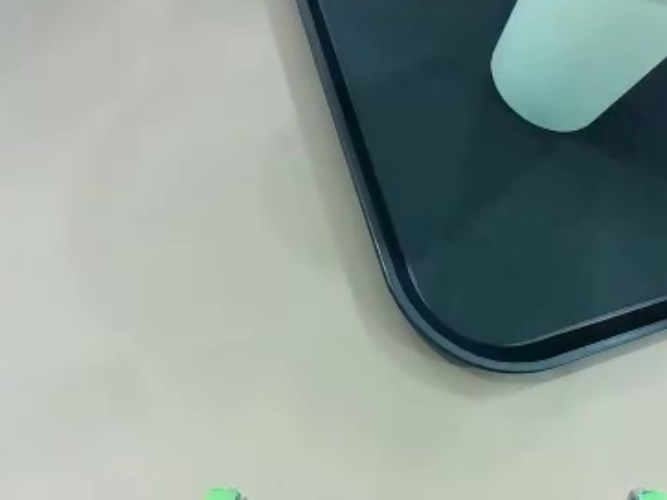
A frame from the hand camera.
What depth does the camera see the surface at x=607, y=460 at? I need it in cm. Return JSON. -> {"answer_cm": 27.5}
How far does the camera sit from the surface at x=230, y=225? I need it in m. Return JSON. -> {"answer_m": 0.295}
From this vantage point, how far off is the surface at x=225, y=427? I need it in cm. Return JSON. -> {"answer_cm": 26.4}
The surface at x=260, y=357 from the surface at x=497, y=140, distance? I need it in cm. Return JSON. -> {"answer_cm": 15.7}
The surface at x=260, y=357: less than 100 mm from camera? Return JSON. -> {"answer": false}
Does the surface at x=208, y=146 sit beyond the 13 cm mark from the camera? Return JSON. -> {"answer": true}
